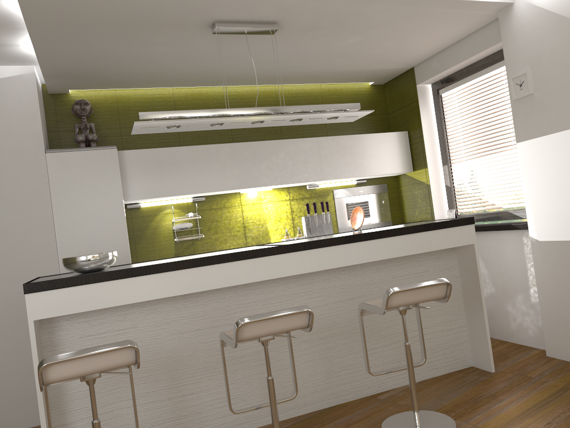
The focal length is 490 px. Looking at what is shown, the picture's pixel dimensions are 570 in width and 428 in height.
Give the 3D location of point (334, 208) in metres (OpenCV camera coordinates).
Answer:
(0.53, -0.06, 5.23)

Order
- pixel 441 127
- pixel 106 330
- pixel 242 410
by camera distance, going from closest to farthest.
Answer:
pixel 242 410 < pixel 106 330 < pixel 441 127

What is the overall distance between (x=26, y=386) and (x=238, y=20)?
309 centimetres

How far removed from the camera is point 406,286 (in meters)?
2.62

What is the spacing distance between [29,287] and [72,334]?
16.1 inches

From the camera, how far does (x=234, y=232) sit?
15.9ft

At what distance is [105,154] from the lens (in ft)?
13.2

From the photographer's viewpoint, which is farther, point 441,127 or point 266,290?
point 441,127

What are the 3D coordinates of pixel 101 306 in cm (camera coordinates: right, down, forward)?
(-100, 50, 268)

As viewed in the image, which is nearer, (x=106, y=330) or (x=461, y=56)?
(x=106, y=330)

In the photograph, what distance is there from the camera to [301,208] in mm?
5102

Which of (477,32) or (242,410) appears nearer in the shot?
(242,410)

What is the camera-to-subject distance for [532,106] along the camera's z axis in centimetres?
362

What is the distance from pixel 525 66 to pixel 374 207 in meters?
2.17

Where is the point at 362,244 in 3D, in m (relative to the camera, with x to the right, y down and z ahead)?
(0.51, 0.20, 3.27)

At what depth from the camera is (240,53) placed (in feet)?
13.0

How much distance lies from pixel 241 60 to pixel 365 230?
1765 millimetres

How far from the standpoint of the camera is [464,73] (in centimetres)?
459

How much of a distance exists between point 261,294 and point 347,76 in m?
2.76

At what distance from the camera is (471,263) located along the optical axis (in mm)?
3637

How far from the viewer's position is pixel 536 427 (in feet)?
8.73

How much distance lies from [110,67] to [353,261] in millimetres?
2427

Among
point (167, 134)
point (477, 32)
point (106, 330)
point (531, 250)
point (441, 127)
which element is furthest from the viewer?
point (441, 127)
